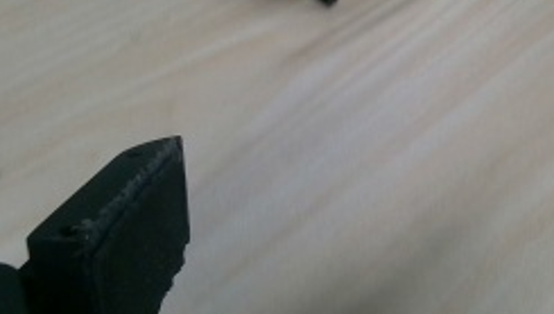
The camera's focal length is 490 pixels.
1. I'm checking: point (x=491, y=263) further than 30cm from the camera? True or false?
False
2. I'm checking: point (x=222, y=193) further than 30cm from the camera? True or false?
False
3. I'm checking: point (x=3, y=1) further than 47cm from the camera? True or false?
False
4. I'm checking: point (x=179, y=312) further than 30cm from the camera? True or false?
False
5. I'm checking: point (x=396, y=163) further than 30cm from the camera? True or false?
False
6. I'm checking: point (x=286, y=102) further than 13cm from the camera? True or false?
True
